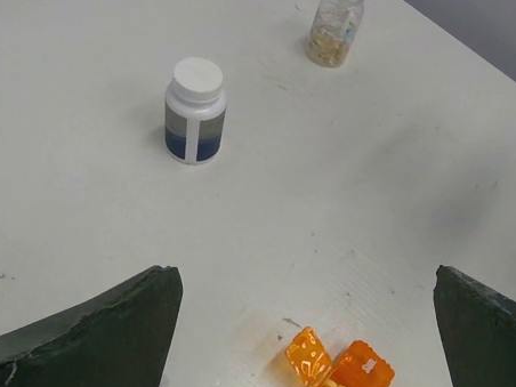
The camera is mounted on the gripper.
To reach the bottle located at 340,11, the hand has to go right.
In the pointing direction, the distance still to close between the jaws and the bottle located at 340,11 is 15.5 in.
